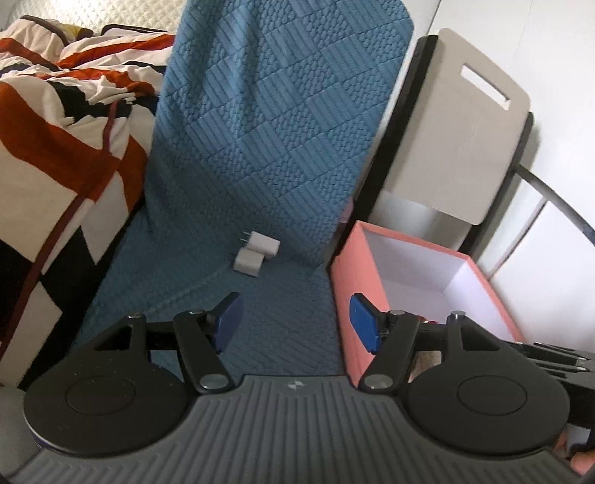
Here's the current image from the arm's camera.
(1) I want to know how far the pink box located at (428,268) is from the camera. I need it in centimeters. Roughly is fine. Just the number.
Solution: 57
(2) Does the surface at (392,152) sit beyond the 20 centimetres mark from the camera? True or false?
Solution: True.
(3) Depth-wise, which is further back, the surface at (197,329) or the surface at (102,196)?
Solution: surface at (102,196)
